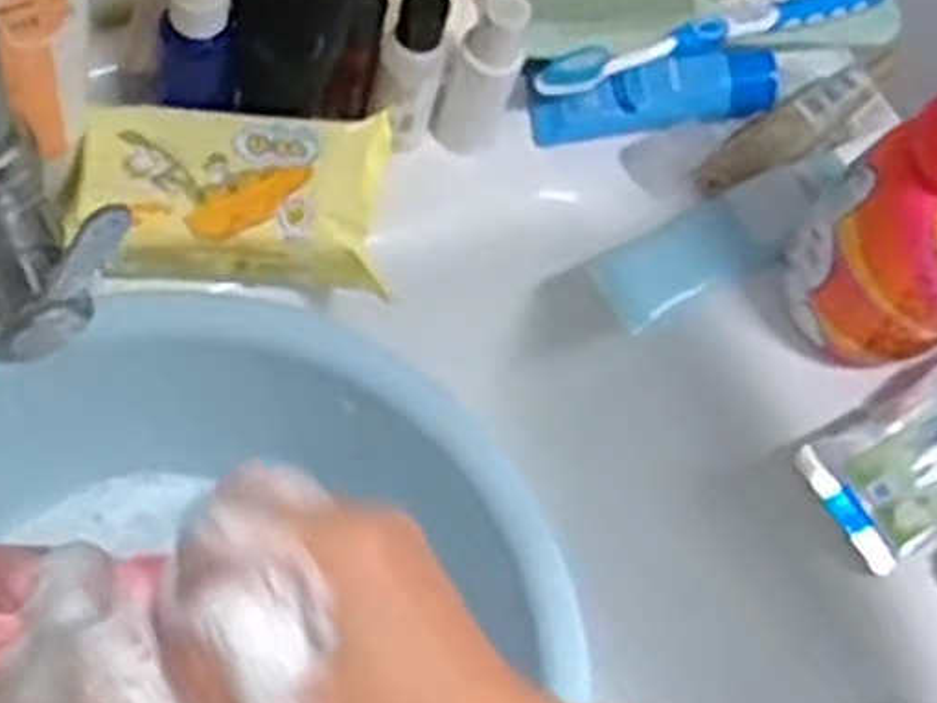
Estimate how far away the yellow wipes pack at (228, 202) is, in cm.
58.5
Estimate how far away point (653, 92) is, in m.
0.63
